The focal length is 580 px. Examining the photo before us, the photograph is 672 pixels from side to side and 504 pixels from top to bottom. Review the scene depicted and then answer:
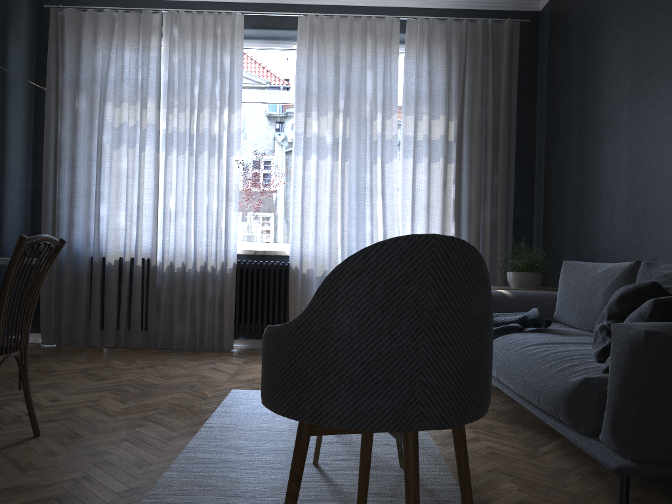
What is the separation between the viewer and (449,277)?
1325mm

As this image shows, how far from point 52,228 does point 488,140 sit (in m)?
3.64

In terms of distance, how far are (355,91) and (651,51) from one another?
2258 millimetres

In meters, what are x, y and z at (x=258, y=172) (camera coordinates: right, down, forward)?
(-0.63, -0.72, 4.76)

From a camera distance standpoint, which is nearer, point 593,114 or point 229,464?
point 229,464

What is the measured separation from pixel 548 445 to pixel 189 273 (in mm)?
3166

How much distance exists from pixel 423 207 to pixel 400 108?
3.29 ft

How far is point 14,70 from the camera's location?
4649mm

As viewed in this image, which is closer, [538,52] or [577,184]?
[577,184]

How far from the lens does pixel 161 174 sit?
4.77m

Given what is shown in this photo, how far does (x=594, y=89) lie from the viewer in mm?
3870

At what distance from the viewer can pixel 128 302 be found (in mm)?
4797

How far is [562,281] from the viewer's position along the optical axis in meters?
3.37

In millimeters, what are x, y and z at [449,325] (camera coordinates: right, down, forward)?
(264, 148, 1351)

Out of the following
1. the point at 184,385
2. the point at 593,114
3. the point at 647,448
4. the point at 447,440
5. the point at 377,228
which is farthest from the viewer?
the point at 377,228

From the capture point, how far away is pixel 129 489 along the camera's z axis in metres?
1.85

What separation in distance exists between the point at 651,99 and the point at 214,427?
2832mm

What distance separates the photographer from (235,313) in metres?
4.92

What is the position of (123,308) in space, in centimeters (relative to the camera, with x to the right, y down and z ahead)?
(-174, 38, 476)

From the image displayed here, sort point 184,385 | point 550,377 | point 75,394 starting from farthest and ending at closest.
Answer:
point 184,385
point 75,394
point 550,377

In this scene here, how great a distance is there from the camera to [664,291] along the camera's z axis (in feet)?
6.25

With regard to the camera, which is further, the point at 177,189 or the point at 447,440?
the point at 177,189

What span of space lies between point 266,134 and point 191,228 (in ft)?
3.65
